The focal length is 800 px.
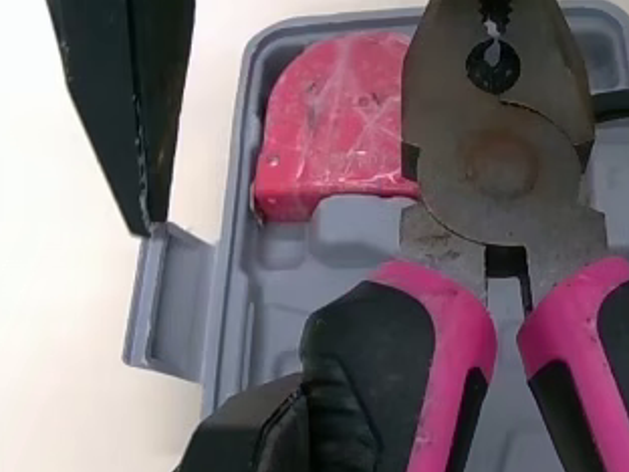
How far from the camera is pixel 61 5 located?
0.084 m

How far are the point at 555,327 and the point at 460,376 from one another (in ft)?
0.043

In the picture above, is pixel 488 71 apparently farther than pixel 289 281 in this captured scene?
No

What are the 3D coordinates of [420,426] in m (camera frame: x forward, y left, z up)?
(0.084, -0.011, -0.021)

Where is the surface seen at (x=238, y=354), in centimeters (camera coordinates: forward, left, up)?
(21.1, 1.9, -3.1)

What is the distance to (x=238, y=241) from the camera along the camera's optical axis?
22.8 centimetres

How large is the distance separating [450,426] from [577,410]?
0.56 inches

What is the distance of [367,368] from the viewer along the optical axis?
90 millimetres

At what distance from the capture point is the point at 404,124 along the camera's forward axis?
11.7 cm

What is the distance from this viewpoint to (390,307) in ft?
0.307

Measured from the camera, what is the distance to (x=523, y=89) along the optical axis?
115mm

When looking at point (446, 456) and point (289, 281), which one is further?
point (289, 281)

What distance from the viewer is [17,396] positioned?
24.0cm

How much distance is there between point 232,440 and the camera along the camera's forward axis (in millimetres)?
71

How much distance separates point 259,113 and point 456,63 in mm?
135

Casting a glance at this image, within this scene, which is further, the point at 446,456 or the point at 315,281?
the point at 315,281

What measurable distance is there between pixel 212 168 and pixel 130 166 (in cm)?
17.6
